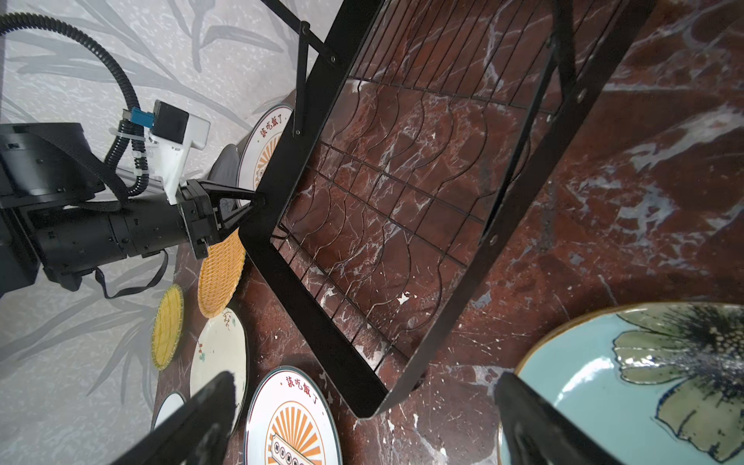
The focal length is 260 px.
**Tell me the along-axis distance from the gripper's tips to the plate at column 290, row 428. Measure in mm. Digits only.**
126

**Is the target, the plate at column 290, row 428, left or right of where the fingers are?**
left

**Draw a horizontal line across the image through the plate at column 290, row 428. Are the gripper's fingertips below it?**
no

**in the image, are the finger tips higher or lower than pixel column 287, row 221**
lower

